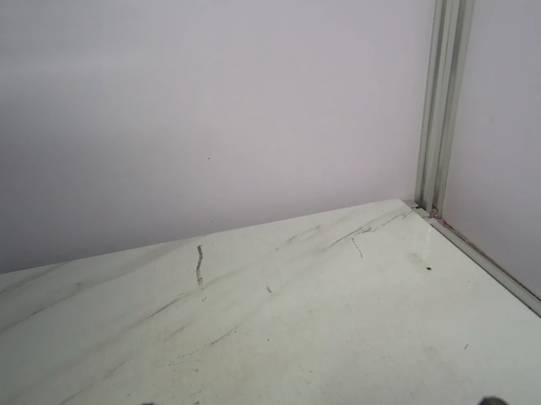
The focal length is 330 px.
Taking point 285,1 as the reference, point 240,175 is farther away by 2.6 in.
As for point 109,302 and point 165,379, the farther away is point 109,302.
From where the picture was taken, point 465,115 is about 15.7 in away.
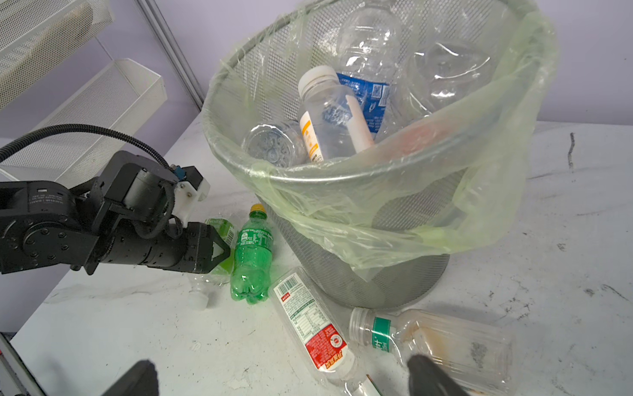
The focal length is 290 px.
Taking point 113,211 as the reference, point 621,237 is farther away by 5.0 in.
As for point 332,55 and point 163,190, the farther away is point 332,55.
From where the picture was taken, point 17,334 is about 19.8 in away.
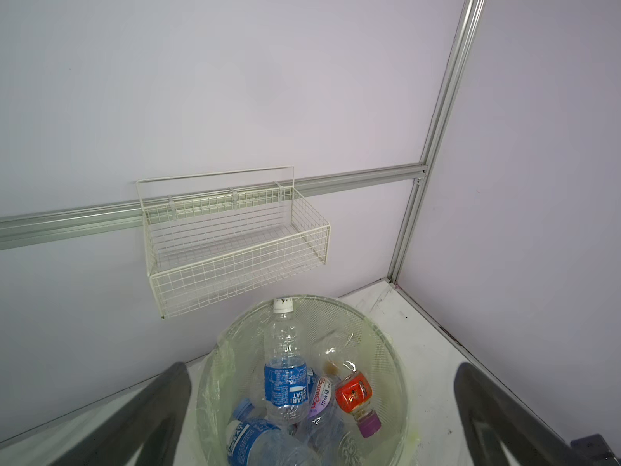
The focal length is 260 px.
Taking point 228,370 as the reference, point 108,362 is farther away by 7.4 in.
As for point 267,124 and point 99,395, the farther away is point 99,395.
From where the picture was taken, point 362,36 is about 19.0 in away.
